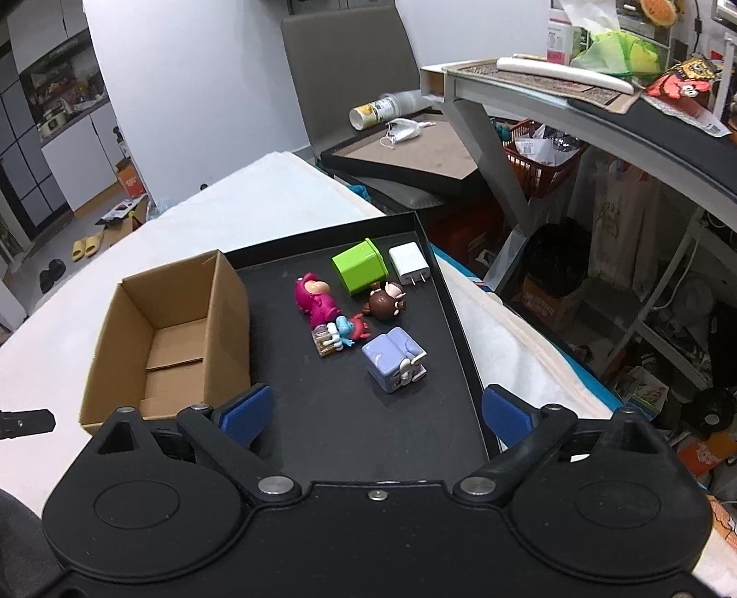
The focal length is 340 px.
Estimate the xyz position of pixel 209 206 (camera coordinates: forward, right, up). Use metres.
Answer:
(0.652, -0.336, 0.197)

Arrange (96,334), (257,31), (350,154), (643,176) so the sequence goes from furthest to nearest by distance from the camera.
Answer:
(257,31)
(350,154)
(96,334)
(643,176)

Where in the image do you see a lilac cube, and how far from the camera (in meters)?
(394, 359), 0.303 meters

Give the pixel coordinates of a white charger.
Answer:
(408, 265)

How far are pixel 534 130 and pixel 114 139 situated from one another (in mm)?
2750

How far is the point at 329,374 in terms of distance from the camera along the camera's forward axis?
351 mm

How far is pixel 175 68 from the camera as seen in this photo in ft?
3.626

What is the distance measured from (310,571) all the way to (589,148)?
756 millimetres

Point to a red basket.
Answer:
[538, 156]

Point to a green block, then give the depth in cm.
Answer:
(359,271), 38.6 cm

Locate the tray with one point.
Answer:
(349, 442)

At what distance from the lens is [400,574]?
3.6 centimetres

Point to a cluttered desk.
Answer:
(598, 101)

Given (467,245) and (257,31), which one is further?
(257,31)

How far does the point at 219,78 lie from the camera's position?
1259 millimetres

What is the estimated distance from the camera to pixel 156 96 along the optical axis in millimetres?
1130

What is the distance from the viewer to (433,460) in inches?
10.96

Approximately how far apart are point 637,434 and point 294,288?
40.9 centimetres

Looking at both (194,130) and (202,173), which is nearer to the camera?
(194,130)

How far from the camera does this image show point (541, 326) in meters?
0.685

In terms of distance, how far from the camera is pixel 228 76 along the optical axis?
1.280 m

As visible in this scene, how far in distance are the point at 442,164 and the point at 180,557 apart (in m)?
0.716

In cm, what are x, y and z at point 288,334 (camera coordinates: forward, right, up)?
(39.2, -9.3, -4.1)
